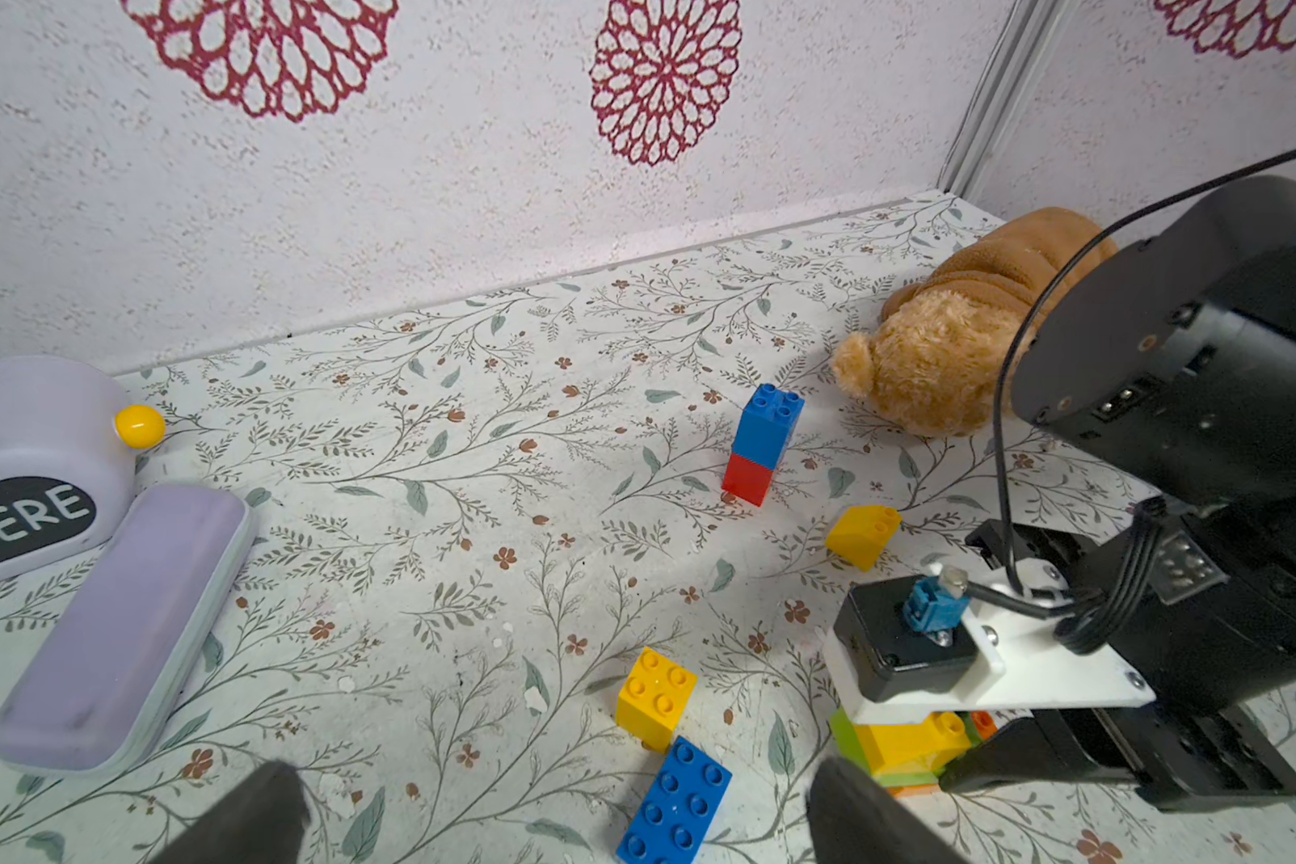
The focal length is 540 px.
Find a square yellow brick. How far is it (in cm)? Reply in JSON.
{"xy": [658, 689], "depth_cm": 28.1}
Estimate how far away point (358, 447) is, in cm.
44.9
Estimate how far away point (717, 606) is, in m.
0.354
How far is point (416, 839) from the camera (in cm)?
27.9
